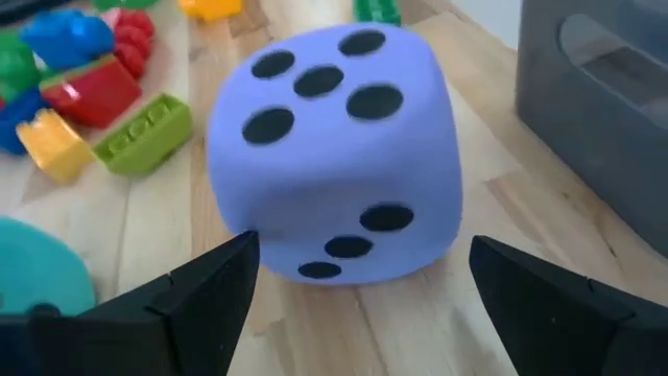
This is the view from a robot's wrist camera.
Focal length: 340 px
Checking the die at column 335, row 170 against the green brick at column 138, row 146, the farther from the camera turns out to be the green brick.
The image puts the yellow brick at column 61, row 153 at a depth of 0.236 metres.
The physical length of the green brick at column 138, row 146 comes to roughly 0.062 metres.
